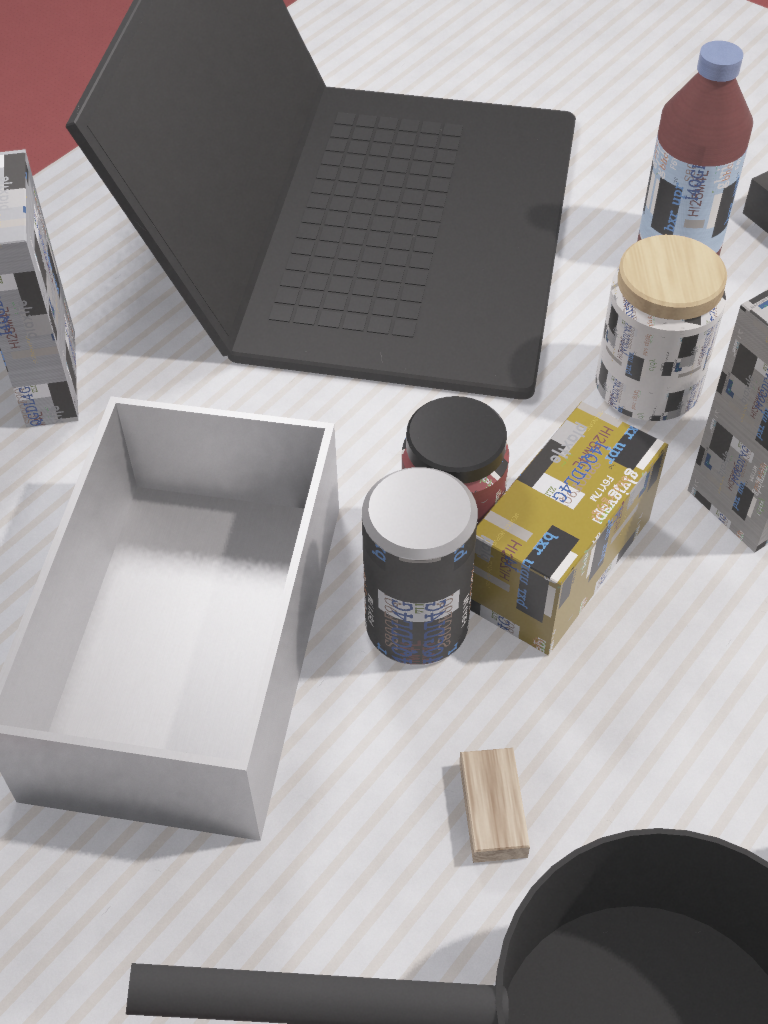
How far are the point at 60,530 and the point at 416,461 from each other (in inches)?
8.45

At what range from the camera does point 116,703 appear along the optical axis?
795 mm

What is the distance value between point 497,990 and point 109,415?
0.426 meters

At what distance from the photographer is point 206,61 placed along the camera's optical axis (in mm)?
979

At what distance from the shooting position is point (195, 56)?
0.965m

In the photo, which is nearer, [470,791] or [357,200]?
[470,791]

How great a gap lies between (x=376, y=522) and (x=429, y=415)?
0.091m

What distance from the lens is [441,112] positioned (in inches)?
44.95

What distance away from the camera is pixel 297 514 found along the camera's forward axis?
0.882 m

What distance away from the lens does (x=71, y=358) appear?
94.9 centimetres

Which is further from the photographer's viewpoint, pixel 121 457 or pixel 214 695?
pixel 121 457

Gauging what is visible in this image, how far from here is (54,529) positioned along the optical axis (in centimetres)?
88.0

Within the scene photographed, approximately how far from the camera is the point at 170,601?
84.0 centimetres

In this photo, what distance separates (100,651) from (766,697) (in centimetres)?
41.5

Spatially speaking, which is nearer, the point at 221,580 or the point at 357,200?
the point at 221,580

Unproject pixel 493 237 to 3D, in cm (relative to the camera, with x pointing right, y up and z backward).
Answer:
(8.8, 22.0, -104.0)

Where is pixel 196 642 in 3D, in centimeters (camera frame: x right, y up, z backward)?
(-11.9, -8.3, -82.1)
